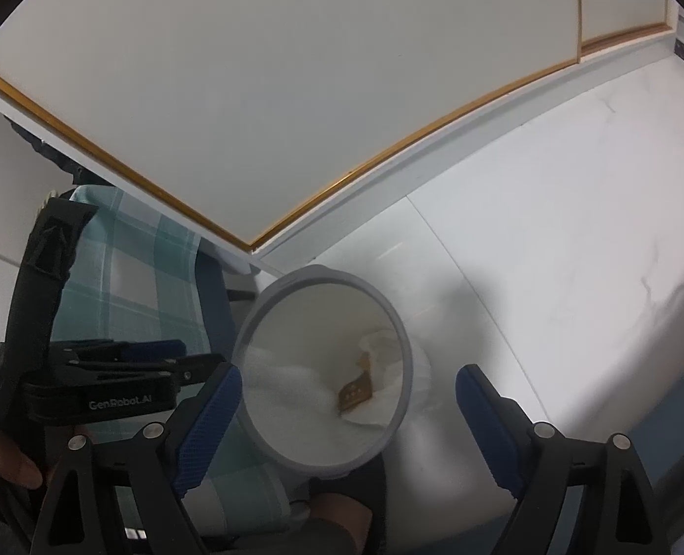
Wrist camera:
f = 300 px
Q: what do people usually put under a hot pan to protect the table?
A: a trivet or heat mat
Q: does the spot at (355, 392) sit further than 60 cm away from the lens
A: no
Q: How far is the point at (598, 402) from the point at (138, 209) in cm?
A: 73.2 cm
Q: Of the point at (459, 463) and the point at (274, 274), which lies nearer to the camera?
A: the point at (459, 463)
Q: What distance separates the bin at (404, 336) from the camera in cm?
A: 23.6 cm
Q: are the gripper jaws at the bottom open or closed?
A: open
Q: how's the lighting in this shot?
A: a bit dim and uneven
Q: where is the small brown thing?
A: it's inside the round bin, next to some crumpled white stuff.
